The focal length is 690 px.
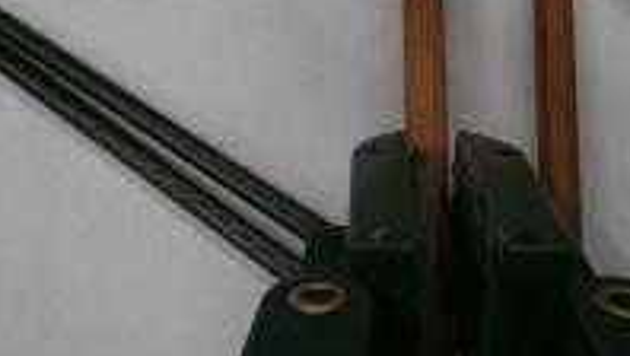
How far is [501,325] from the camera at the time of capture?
71mm

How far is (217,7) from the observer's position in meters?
0.138

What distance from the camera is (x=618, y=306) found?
0.066 metres

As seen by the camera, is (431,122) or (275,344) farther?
(431,122)

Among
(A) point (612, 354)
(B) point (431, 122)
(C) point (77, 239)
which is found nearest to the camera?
(A) point (612, 354)

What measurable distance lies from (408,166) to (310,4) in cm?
6.1

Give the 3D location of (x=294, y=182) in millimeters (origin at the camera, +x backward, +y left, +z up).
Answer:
(-125, 3, -1)

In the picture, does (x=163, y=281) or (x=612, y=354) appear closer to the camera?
(x=612, y=354)

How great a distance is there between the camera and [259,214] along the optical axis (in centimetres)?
12.4

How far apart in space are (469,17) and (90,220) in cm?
8.0

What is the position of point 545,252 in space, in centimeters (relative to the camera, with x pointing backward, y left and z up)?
(-6.8, -2.3, -0.7)

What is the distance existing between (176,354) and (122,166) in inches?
1.41

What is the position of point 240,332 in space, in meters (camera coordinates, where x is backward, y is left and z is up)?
(-0.118, 0.012, -0.026)

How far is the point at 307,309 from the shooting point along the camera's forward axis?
66 mm

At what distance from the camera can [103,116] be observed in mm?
133

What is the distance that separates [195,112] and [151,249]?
0.087ft

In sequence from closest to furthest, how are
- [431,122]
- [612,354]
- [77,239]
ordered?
1. [612,354]
2. [431,122]
3. [77,239]

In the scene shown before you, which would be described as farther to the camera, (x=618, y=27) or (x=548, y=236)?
(x=618, y=27)

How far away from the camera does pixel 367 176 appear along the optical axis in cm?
8.4

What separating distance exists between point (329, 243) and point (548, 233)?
28 millimetres

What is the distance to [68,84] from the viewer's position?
0.135m

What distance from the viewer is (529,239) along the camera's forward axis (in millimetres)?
69

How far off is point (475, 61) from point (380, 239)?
0.217 feet
